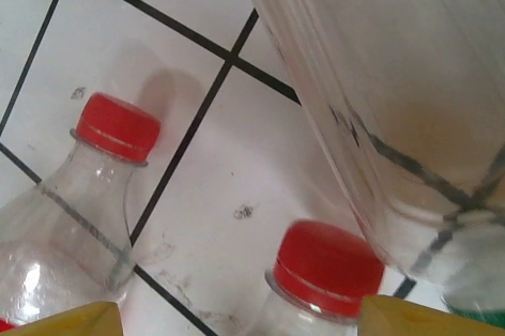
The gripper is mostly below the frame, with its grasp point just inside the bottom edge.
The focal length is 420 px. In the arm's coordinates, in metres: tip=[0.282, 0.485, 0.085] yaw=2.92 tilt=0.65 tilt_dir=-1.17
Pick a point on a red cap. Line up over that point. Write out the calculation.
Red cap: at (327, 266)
Going straight down, the gripper lands at: (276, 291)
Error right in the picture ≈ 0.015 m
Error up in the picture ≈ 0.007 m
Picture right, in the arm's axes = (cos(yaw), sin(yaw)) = (cos(2.92), sin(2.92)) = (-0.976, 0.220)
Picture up, in the arm's axes = (-sin(yaw), cos(yaw)) = (-0.220, -0.976)
Move = error right * picture right + error up * picture up = 0.015 * (-0.976, 0.220) + 0.007 * (-0.220, -0.976) = (-0.016, -0.004) m
Target = tip + move = (0.282, 0.485) + (-0.016, -0.004) = (0.266, 0.481) m
Length of the move = sqrt((-0.016)^2 + (-0.004)^2) = 0.016 m
Lined up before the move (within 0.02 m)? 0.016 < 0.02, so yes
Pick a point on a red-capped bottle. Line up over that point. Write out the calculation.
Red-capped bottle: at (49, 256)
Going straight down, the gripper lands at: (276, 291)
Error right in the picture ≈ -0.089 m
Error up in the picture ≈ 0.005 m
Picture right, in the arm's axes = (cos(yaw), sin(yaw)) = (cos(2.92), sin(2.92)) = (-0.976, 0.220)
Picture up, in the arm's axes = (-sin(yaw), cos(yaw)) = (-0.220, -0.976)
Move = error right * picture right + error up * picture up = -0.089 * (-0.976, 0.220) + 0.005 * (-0.220, -0.976) = (0.086, -0.024) m
Target = tip + move = (0.282, 0.485) + (0.086, -0.024) = (0.368, 0.461) m
Length of the move = sqrt(0.086^2 + (-0.024)^2) = 0.089 m
Lined up before the move (within 0.02 m)? 0.089 >= 0.02, so no
